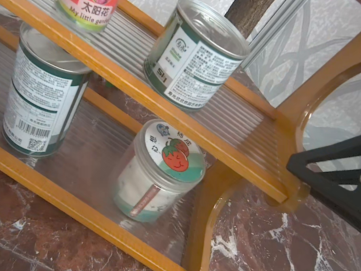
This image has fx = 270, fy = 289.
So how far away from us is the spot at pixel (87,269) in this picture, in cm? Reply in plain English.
From the lens, the spot at pixel (87,269) is about 26.6 centimetres away.

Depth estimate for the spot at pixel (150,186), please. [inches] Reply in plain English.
The spot at pixel (150,186) lies at roughly 11.1 inches from the camera.

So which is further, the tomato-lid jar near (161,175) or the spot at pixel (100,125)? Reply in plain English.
From the camera's viewpoint, the farther of the tomato-lid jar near (161,175) and the spot at pixel (100,125) is the spot at pixel (100,125).

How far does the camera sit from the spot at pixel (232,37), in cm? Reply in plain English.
The camera is separated from the spot at pixel (232,37) by 25.5 centimetres.

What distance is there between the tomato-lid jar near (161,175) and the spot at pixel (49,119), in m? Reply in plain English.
Measured in 3D, the distance from the tomato-lid jar near (161,175) to the spot at pixel (49,119) is 0.128 metres.

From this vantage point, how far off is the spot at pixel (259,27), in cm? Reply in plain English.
The spot at pixel (259,27) appears at a camera distance of 92.0 centimetres.

